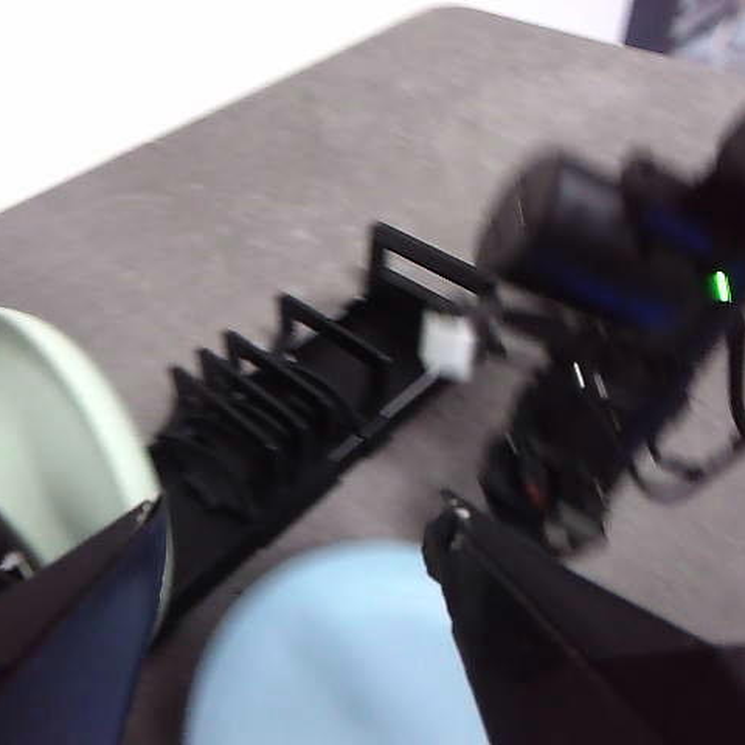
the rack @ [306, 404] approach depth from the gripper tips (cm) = 30.1
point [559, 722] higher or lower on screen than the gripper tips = lower
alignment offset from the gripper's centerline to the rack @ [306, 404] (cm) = 0.3 right, then 10.5 down
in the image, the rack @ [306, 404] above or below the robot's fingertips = above
